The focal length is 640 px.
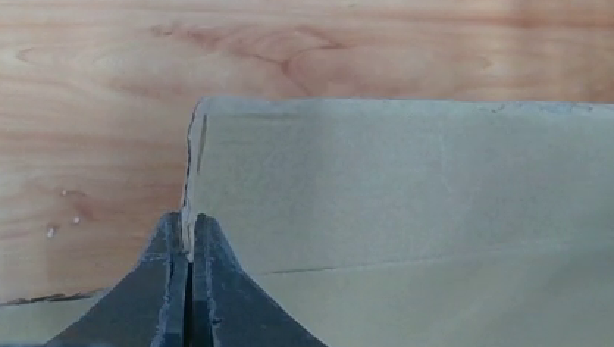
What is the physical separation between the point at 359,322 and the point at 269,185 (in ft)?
0.233

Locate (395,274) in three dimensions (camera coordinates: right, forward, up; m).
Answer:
(0.028, 0.215, -0.032)

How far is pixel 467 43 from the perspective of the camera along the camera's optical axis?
46.4 cm

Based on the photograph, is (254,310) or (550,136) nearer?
(254,310)

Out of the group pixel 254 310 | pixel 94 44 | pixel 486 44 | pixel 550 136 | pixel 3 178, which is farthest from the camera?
pixel 486 44

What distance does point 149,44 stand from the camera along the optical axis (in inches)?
15.24

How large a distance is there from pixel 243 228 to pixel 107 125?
224 millimetres

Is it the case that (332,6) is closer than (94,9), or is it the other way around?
(94,9)

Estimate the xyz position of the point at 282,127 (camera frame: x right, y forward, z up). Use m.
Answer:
(-0.007, 0.167, 0.012)

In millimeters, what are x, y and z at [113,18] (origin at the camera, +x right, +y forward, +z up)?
(-121, 382, 97)

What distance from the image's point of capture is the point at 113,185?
36.7 centimetres

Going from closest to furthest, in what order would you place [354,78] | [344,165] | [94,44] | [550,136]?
1. [344,165]
2. [550,136]
3. [94,44]
4. [354,78]

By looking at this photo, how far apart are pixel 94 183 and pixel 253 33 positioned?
14.1cm

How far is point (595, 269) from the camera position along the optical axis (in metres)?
0.257

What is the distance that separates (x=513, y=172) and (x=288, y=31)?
239 mm

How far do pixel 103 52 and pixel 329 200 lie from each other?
0.245 meters

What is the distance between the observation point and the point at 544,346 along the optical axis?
0.273 meters

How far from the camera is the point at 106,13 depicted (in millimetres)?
381

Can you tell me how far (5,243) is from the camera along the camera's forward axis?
0.341 meters

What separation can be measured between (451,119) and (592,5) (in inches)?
14.60

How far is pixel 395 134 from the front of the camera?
0.186 m

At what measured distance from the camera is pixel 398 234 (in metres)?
0.206

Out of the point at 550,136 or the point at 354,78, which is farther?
the point at 354,78
